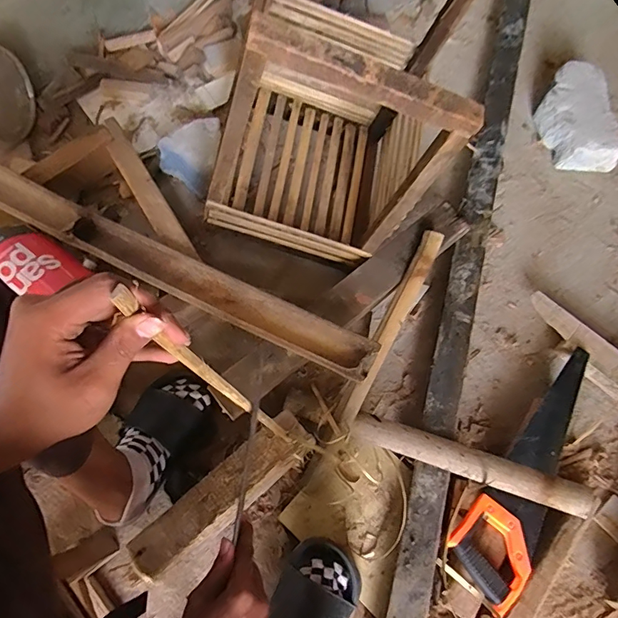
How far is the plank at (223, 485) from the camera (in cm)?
68.4
